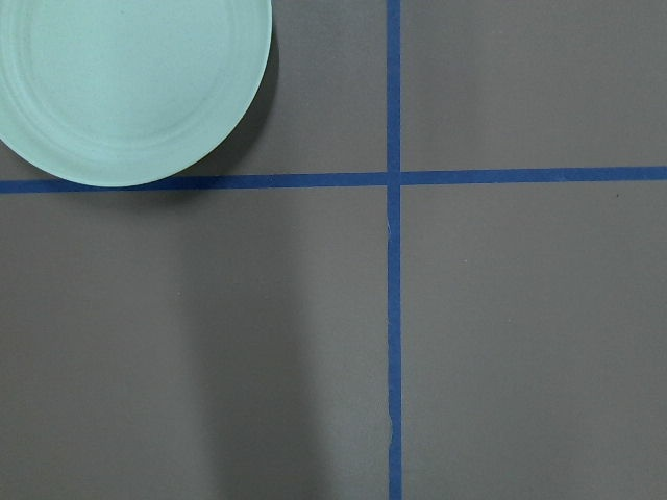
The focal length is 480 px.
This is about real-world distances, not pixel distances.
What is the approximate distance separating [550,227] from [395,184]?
0.396 ft

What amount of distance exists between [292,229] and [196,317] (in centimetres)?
10.2

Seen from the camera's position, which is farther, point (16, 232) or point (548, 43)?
point (16, 232)

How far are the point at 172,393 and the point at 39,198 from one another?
185 millimetres

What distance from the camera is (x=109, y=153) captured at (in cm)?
35.6

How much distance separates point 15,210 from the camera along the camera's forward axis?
14.80 inches

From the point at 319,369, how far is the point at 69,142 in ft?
0.833

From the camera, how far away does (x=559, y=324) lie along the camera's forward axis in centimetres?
36.6

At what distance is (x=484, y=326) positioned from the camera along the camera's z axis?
368 millimetres

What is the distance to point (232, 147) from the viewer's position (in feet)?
1.197

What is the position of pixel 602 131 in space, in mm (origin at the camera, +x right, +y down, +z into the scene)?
(198, -86, 354)

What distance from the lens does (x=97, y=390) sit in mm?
384

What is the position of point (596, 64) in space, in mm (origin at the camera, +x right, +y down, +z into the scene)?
(192, -135, 350)

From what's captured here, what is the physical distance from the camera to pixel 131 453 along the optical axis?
0.387 m

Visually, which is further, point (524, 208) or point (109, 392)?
point (109, 392)

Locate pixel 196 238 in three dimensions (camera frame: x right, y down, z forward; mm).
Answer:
(-106, -8, 372)

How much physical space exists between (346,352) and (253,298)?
0.084 m

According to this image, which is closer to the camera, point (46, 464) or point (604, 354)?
point (604, 354)

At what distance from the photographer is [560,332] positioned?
1.203 feet

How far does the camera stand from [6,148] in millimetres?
373

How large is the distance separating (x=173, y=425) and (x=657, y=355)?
1.246 ft
